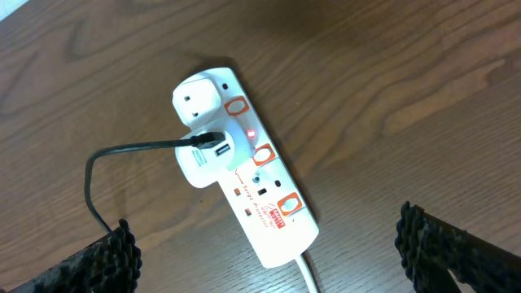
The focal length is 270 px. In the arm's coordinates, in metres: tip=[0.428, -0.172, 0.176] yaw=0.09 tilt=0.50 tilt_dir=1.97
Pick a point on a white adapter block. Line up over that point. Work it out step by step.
White adapter block: at (210, 101)
Spot straight below the gripper: (287, 189)
Gap right in the picture ≈ -0.073 m
Gap up in the picture ≈ 0.086 m
Picture right, in the arm's axes = (cos(yaw), sin(yaw)) = (cos(0.09), sin(0.09)) = (0.996, 0.090)
Picture up, in the arm's axes = (-sin(yaw), cos(yaw)) = (-0.090, 0.996)
Move = gap right × picture right + gap up × picture up = -0.073 × (0.996, 0.090) + 0.086 × (-0.090, 0.996) = (-0.080, 0.079) m
Goal = tip + move = (0.428, -0.172) + (-0.080, 0.079) = (0.348, -0.093) m
Length of the move = √((-0.080)² + 0.079²) = 0.112 m
Lined up to begin with (within 0.02 m)? 0.112 ≥ 0.02, so no
